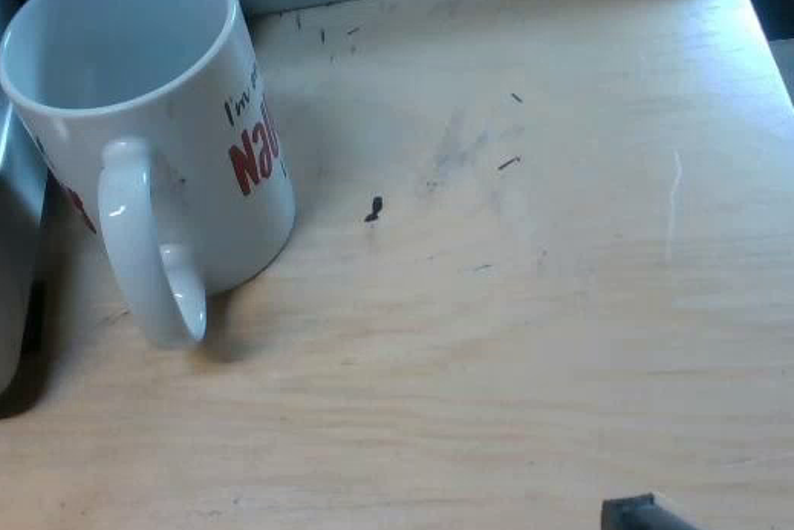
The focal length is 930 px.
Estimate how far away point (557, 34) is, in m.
0.404
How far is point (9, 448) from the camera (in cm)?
34.0
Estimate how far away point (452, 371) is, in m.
0.322
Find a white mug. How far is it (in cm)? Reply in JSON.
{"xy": [158, 143], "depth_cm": 29.2}
